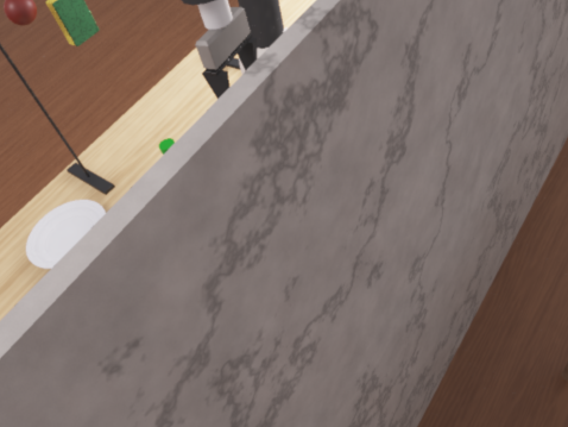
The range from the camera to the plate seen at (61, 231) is 112.9 centimeters.
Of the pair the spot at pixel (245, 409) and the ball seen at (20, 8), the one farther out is the ball seen at (20, 8).
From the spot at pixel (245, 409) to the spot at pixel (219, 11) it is 50.3 centimeters.
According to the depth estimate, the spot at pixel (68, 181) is 124.1 centimeters from the camera.
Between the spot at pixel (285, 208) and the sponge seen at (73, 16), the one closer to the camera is the spot at pixel (285, 208).
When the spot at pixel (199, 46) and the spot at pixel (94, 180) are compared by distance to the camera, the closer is the spot at pixel (199, 46).
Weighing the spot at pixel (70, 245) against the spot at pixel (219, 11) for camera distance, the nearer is the spot at pixel (219, 11).
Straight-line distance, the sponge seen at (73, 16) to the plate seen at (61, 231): 44.6 centimeters.
